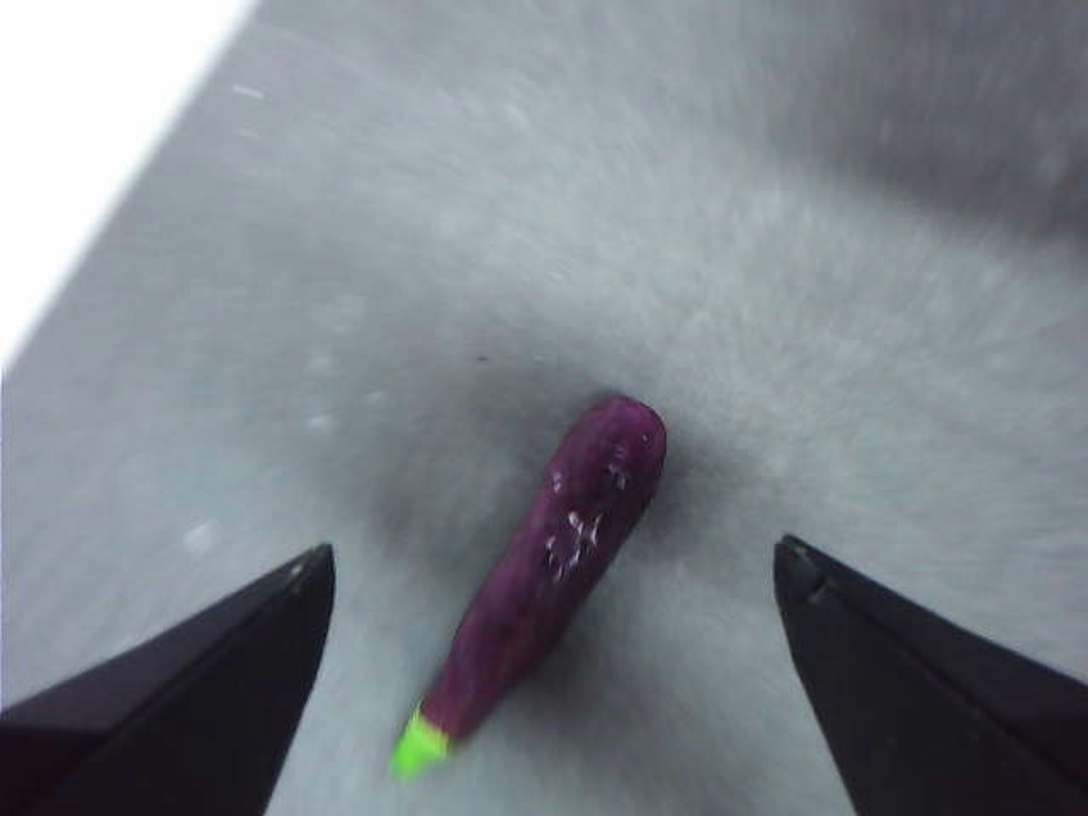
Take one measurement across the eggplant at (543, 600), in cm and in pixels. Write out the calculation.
Actual span: about 3.6 cm
Opposite edges: (490, 571), (572, 617)
Span in the image = sqrt((572 - 490)^2 + (617 - 571)^2) = 94 px
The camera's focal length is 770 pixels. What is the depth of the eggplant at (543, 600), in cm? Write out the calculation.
Depth = focal length * actual span / span in the image = 770 * 3.6 / 94 = 29.5 cm
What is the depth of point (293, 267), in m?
0.42
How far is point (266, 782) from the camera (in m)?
0.11
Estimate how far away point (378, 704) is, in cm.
33.9
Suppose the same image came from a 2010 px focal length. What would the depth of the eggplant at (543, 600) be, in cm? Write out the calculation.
Depth = focal length * actual span / span in the image = 2010 * 3.6 / 94 = 77.0 cm
